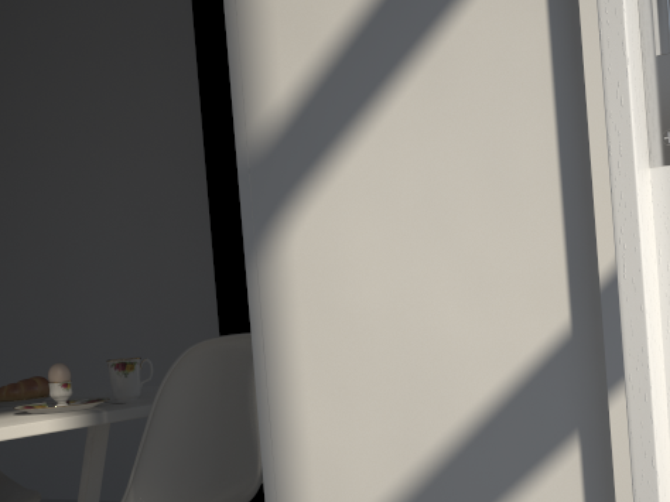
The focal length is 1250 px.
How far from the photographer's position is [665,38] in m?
0.57

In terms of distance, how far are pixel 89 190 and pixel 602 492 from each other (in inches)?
196

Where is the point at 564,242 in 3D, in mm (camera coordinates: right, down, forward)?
(246, -10, 1329)

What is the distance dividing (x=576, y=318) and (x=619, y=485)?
0.61ft

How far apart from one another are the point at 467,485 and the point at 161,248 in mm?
4454

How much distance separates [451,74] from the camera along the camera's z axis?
1.41m

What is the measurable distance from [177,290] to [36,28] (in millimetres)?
1511

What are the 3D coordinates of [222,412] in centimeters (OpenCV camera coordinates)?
(-22, 33, 255)

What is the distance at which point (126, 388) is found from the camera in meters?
2.93

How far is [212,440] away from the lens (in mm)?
2538

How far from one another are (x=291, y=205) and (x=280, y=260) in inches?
2.8

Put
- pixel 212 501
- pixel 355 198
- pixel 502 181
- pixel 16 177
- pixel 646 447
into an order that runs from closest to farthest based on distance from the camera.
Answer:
pixel 646 447 < pixel 502 181 < pixel 355 198 < pixel 212 501 < pixel 16 177

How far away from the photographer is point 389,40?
1466 millimetres

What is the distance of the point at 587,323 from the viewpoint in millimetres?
1313

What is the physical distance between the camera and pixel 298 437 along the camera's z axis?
1.56 meters

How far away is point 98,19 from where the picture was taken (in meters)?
5.97

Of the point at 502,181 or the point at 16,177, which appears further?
the point at 16,177

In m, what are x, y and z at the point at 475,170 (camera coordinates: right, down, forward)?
(0.16, -0.09, 1.40)

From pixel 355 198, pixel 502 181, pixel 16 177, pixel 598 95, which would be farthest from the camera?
pixel 16 177

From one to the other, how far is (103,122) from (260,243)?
4516 mm

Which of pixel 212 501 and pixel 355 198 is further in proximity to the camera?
pixel 212 501

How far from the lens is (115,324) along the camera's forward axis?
596cm

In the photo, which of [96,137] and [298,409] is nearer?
[298,409]
